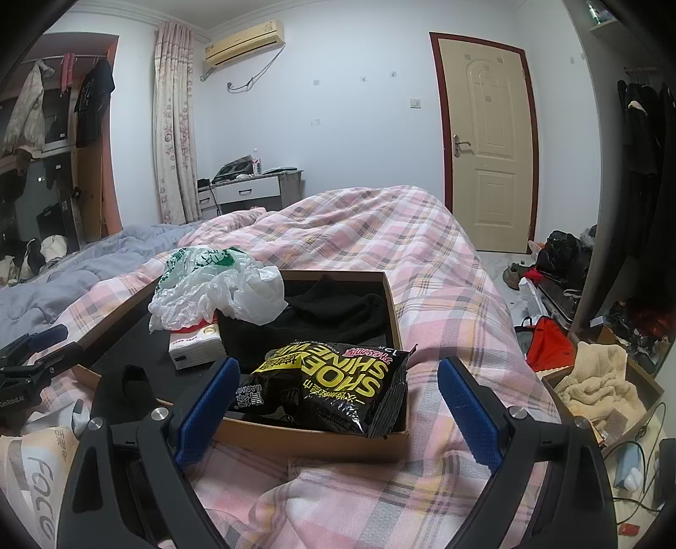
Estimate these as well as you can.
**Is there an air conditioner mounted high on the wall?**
Yes, an air conditioner is mounted high on the wall.

**Camera-to-box at pixel [313, 439] range (m)? Digits only.**
0.119

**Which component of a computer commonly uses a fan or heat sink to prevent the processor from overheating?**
The cooling system

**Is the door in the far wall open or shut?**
It is shut.

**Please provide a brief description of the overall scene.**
The photo shows a cluttered bedroom with a bed covered in checked bedding. A shallow cardboard box on the bed holds several items, including a black and yellow packet and a white plastic bag. Clothes and other belongings are gathered along the sides of the room.

